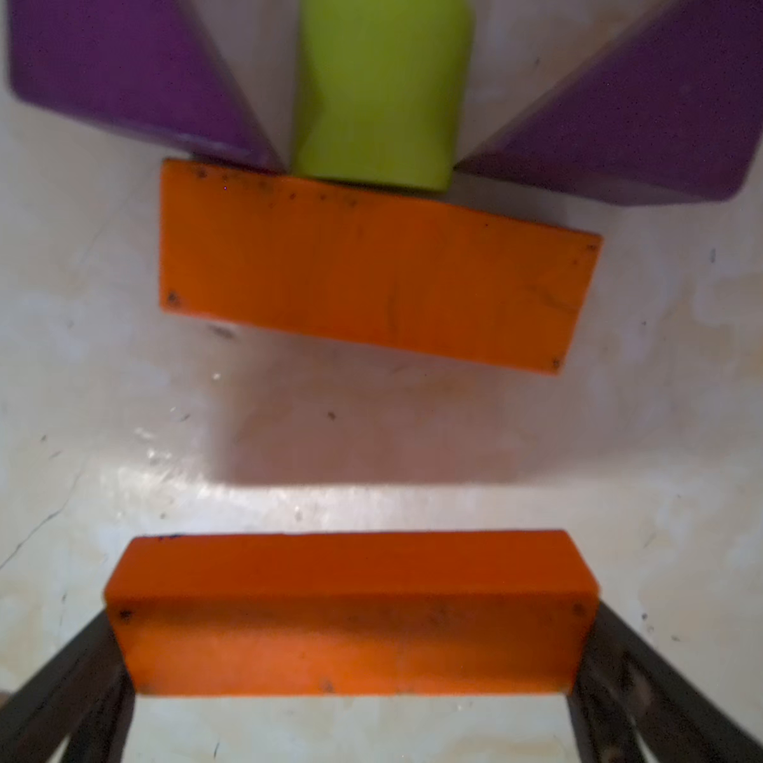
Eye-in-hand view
Prompt: The orange block at <297, 255>, length end to end? Measure in cm. Tell me briefly.
Response: In real life, the orange block at <297, 255> is about 9.0 centimeters long.

